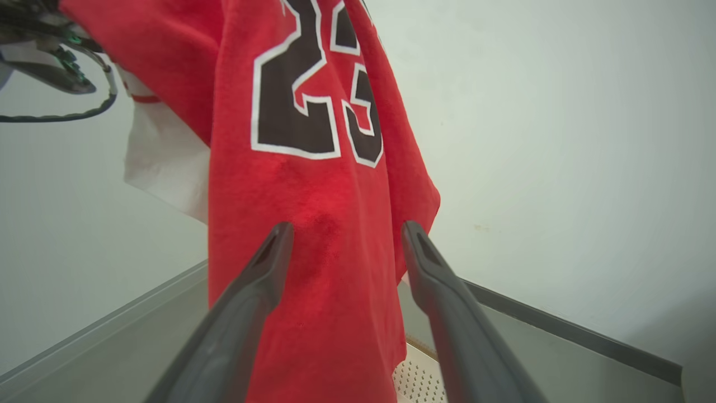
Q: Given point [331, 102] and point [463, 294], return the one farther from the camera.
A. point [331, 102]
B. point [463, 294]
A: A
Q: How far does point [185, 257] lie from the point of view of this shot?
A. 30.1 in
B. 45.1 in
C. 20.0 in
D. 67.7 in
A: A
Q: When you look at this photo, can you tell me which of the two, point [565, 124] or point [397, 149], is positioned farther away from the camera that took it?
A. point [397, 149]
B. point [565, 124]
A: B
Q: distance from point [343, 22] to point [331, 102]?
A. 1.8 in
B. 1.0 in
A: A
